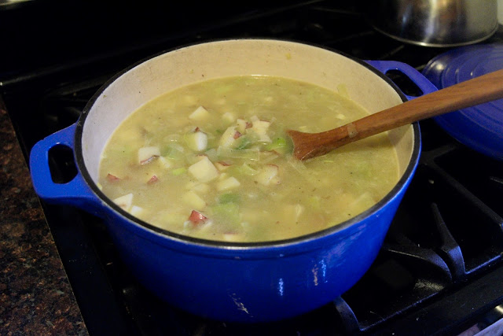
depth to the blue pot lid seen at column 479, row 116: 27.8 in
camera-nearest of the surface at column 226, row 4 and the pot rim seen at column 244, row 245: the pot rim seen at column 244, row 245
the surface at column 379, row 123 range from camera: 25.2 in
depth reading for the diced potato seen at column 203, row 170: 26.4 in
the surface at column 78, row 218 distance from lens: 26.0 in
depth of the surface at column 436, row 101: 24.7 in
